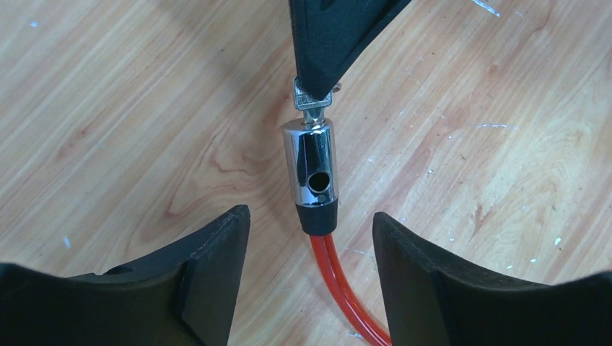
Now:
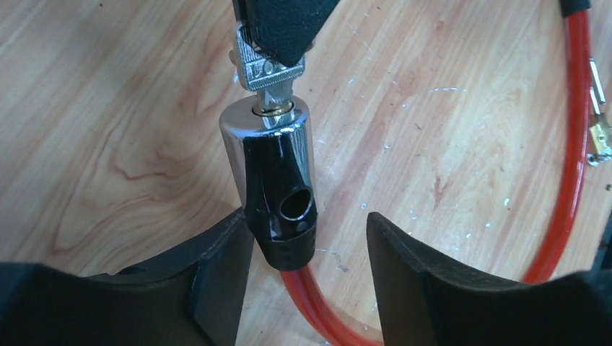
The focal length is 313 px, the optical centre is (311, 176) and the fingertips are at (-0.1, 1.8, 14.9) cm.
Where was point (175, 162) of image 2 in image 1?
[254, 163]
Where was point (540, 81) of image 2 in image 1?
[608, 125]
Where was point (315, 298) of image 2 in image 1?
[344, 286]
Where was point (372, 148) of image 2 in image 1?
[415, 171]
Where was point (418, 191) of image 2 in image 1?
[457, 215]
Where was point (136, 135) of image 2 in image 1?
[231, 140]
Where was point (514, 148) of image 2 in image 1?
[571, 189]
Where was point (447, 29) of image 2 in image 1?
[501, 72]
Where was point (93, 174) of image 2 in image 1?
[199, 164]
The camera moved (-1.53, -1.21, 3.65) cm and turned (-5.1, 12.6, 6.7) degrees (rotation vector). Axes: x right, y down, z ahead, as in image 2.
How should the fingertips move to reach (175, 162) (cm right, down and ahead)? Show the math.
Match in image 1: (254, 163)
Lens distortion: small
Corrected for the turn = (254, 163) rotated by (5.1, -12.6, -6.7) degrees = (175, 145)
Parallax in y = 145 - 162 = -17 px
Pixels from centre = 145 - 176 = -31 px
Depth = (focal length * move down - pixels from centre * move ahead) / parallax = (313 * (-1.21) - (-31) * 3.65) / (-17) = (-378.73 - (-113.15)) / (-17) = -265.58 / (-17) = 15.6 cm
Right of the camera = (x - centre x) * depth / focal length = (175 - 311) * 15.6 / 313 = -6.8 cm
Down from the camera = (y - centre y) * depth / focal length = (162 - 176) * 15.6 / 313 = -0.7 cm
Offset = (right, down, depth) - fingertips = (-6.8, -0.7, 15.6) - (-0.1, 1.8, 14.9) = (-6.7, -2.5, 0.7) cm
Between the fingers? no
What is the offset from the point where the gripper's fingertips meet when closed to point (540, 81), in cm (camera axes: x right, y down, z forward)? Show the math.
Match in image 1: (608, 125)
Lens distortion: small
Corrected for the turn = (608, 125) rotated by (5.1, -12.6, -6.7) degrees = (495, 80)
Parallax in x = 495 - 540 = -45 px
Pixels from centre = 495 - 311 = 184 px
Depth = (focal length * move right - pixels from centre * move ahead) / parallax = (313 * (-1.53) - 184 * 3.65) / (-45) = (-478.89 - 671.6) / (-45) = -1150.49 / (-45) = 25.6 cm
Right of the camera ≈ 19.1 cm
Down from the camera ≈ -7.9 cm
Offset = (right, down, depth) - fingertips = (19.1, -7.9, 25.6) - (-0.1, 1.8, 14.9) = (19.2, -9.7, 10.7) cm
Between the fingers? no
